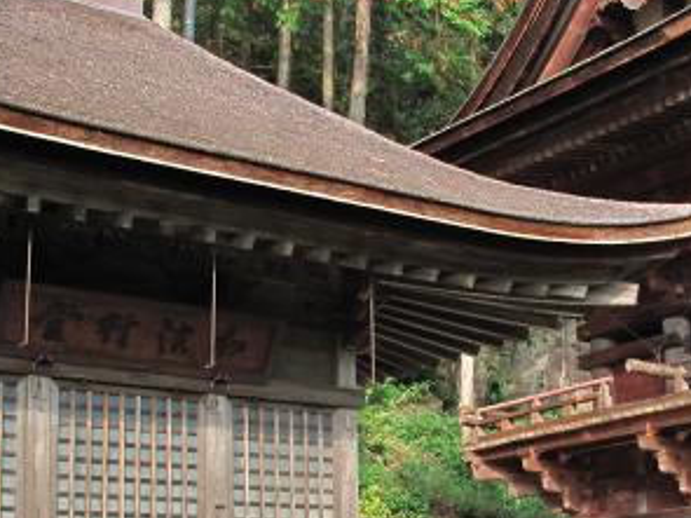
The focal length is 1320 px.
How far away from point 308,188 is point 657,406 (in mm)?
6269

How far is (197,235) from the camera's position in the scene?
27.8ft

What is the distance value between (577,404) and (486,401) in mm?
13040

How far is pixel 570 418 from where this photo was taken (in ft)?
47.1

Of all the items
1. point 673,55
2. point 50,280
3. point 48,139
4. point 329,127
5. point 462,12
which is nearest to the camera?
point 48,139

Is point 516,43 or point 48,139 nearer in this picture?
point 48,139

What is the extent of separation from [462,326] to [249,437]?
228 centimetres

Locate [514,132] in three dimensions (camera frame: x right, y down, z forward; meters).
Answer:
(1.91, -1.44, 14.99)

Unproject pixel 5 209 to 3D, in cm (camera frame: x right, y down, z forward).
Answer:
(-206, -29, 853)

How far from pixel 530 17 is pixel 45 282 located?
33.0ft

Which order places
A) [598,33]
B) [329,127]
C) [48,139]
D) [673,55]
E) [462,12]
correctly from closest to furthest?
[48,139], [329,127], [673,55], [598,33], [462,12]

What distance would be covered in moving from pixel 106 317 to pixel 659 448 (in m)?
6.82

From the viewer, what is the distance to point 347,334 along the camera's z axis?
32.8ft

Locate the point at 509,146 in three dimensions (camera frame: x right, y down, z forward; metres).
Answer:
(1.89, -1.30, 15.23)

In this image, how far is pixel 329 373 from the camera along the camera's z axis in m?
9.96

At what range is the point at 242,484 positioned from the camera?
30.9 feet

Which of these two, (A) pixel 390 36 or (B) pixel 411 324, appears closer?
(B) pixel 411 324

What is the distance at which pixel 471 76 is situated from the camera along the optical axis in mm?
28498

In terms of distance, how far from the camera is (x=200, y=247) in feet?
30.5

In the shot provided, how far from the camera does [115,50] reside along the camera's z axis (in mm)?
11006

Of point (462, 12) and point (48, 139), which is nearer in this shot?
point (48, 139)

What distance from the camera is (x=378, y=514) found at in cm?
2024

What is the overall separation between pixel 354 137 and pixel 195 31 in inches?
786
